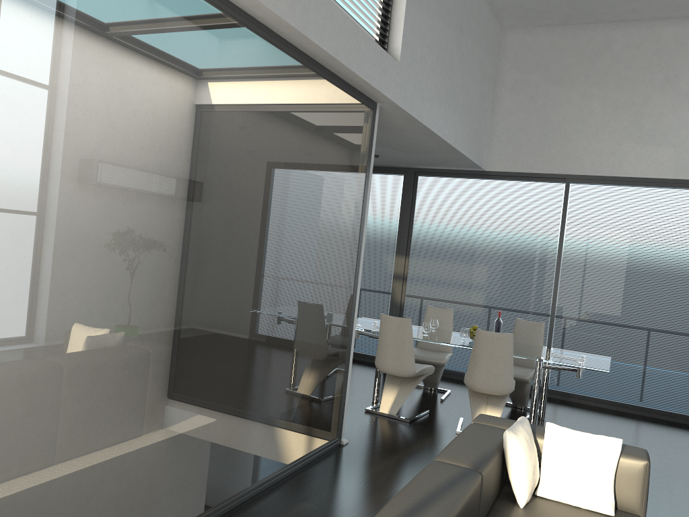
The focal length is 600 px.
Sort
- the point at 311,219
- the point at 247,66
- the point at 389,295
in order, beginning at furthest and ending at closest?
the point at 389,295 → the point at 311,219 → the point at 247,66

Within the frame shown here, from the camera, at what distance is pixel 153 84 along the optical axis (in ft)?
8.30

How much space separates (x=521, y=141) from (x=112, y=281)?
6.10 m

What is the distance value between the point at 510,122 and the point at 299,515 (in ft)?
18.6

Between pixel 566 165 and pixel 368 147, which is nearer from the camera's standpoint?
pixel 368 147

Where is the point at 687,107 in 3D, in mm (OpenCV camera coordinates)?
(3840, -1688, 6670)

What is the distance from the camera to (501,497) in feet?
9.87

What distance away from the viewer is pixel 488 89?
7.30m

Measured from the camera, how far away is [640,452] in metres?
3.11

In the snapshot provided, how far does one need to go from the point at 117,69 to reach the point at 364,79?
2.04 metres

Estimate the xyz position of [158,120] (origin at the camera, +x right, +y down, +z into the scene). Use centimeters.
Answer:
(-80, -60, 258)

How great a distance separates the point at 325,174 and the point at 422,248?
411 cm

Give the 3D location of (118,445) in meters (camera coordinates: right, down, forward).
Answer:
(-0.97, 0.81, 2.57)

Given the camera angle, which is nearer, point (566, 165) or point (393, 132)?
point (393, 132)

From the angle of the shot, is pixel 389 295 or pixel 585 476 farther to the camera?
pixel 389 295

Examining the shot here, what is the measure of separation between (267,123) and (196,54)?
26.1 inches

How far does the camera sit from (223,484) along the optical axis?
10.9 ft

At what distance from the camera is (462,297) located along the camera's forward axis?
7693mm

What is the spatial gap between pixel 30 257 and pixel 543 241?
20.6 feet

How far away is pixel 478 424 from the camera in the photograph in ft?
10.8

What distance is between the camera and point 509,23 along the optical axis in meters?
7.36

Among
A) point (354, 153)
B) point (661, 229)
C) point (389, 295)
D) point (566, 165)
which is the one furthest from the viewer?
point (389, 295)

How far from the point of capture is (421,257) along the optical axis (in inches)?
314
